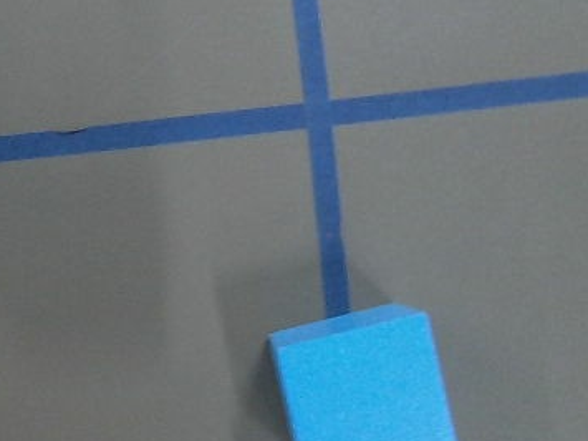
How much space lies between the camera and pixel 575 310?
0.306 meters

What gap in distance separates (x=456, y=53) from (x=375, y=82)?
3.4cm

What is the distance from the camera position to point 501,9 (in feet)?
1.004

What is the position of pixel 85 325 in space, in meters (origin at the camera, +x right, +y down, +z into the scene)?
(-0.080, 0.040, 0.290)

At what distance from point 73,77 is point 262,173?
0.268ft

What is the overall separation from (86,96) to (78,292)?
0.247ft

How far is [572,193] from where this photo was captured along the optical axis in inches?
12.08

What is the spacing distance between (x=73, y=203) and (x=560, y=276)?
0.190 metres

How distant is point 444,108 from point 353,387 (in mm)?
118

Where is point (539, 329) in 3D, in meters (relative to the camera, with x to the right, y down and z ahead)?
(0.095, 0.042, 0.304)

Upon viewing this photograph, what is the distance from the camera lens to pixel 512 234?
0.304 m

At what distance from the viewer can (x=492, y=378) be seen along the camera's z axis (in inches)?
11.91

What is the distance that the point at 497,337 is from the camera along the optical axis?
0.303 m

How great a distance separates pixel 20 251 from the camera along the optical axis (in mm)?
288

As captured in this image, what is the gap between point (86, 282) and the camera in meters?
0.290

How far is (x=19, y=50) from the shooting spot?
0.950 ft

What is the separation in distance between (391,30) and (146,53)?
0.096 meters

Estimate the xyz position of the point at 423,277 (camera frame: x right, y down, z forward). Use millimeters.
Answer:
(50, 22, 301)
